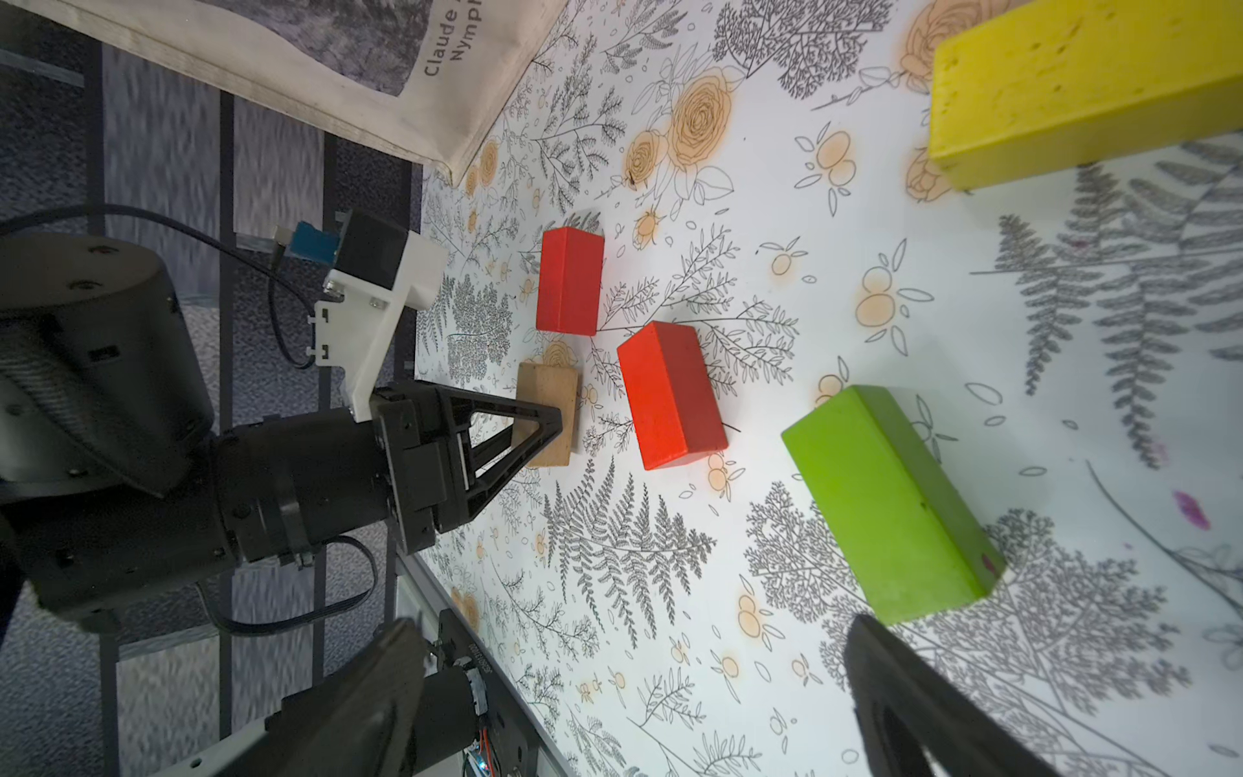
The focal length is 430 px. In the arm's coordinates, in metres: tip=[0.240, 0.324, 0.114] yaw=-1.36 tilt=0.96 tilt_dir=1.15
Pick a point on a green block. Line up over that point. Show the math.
Green block: pixel (921, 554)
Where the gripper would land: (844, 545)
Gap right in the image: about 0.034 m
Gap up in the image: about 0.010 m (measured parallel to the ground, though from here the point appears below the landing spot)
Image right, in the arm's axes = (cos(yaw), sin(yaw)) = (cos(-1.36), sin(-1.36)) = (0.209, -0.978)
Image up, in the arm's axes = (-sin(yaw), cos(yaw)) = (0.978, 0.209)
Move = gap right * image right + gap up * image up = 0.034 * (0.209, -0.978) + 0.010 * (0.978, 0.209) = (0.017, -0.031) m
Target = tip + move = (0.240, 0.324) + (0.017, -0.031) = (0.257, 0.293) m
Length of the move = sqrt(0.017^2 + (-0.031)^2) = 0.035 m
Lined up before moving (within 0.02 m)? 0.035 >= 0.02, so no
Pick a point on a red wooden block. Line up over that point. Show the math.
Red wooden block: pixel (675, 414)
Where the gripper would land: (844, 545)
Gap right in the image: about -0.058 m
Gap up in the image: about 0.045 m
Image right, in the arm's axes = (cos(yaw), sin(yaw)) = (cos(-1.36), sin(-1.36)) = (0.209, -0.978)
Image up, in the arm's axes = (-sin(yaw), cos(yaw)) = (0.978, 0.209)
Move = gap right * image right + gap up * image up = -0.058 * (0.209, -0.978) + 0.045 * (0.978, 0.209) = (0.032, 0.066) m
Target = tip + move = (0.240, 0.324) + (0.032, 0.066) = (0.272, 0.390) m
Length of the move = sqrt(0.032^2 + 0.066^2) = 0.073 m
Lined up before moving (within 0.02 m)? 0.073 >= 0.02, so no
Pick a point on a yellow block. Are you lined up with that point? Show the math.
Yellow block: pixel (1072, 82)
Where the gripper would land: (844, 545)
Gap right in the image: about 0.066 m
Gap up in the image: about 0.118 m
Image right, in the arm's axes = (cos(yaw), sin(yaw)) = (cos(-1.36), sin(-1.36)) = (0.209, -0.978)
Image up, in the arm's axes = (-sin(yaw), cos(yaw)) = (0.978, 0.209)
Move = gap right * image right + gap up * image up = 0.066 * (0.209, -0.978) + 0.118 * (0.978, 0.209) = (0.129, -0.040) m
Target = tip + move = (0.240, 0.324) + (0.129, -0.040) = (0.369, 0.284) m
Length of the move = sqrt(0.129^2 + (-0.040)^2) = 0.135 m
Lined up (within 0.02 m)? 0.135 >= 0.02, so no
